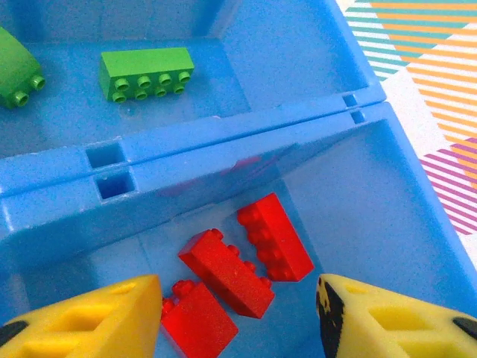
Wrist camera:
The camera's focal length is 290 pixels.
- Tell me the width of the green brick at pixel 136,74 in the real world. (Unit: inches) Leave out the unit.
= 1.3
- what length is the red block at pixel 280,250
(Unit: inches) Leave out the unit.
= 2.4
- What is the real-world size of the green brick at pixel 136,74 at its longest? (Unit: inches) Leave out the unit.
= 2.6
